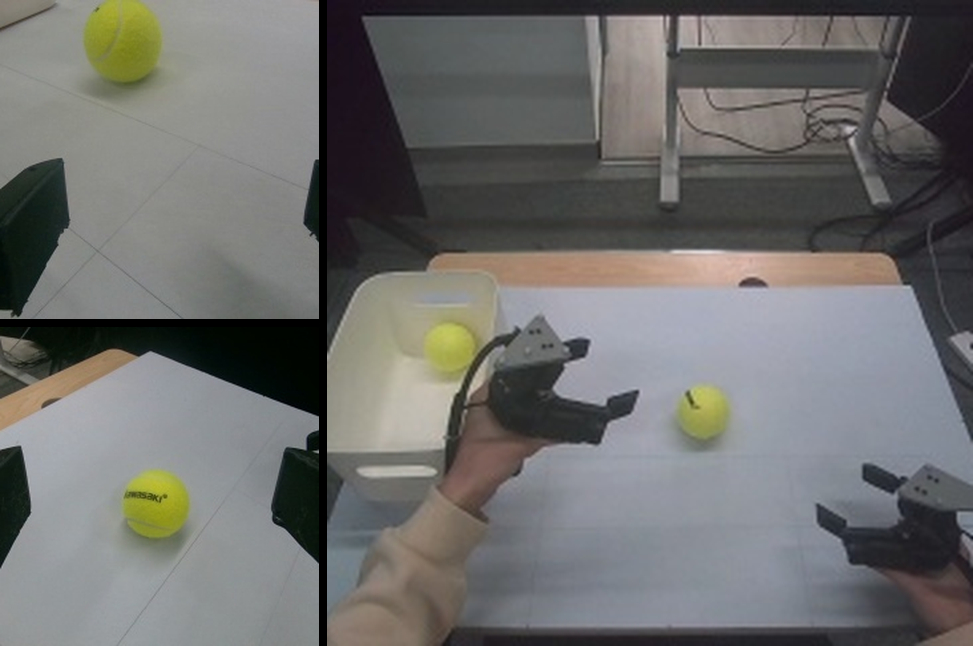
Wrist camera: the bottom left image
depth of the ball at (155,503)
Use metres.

0.258

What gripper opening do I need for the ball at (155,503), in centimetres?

6.3

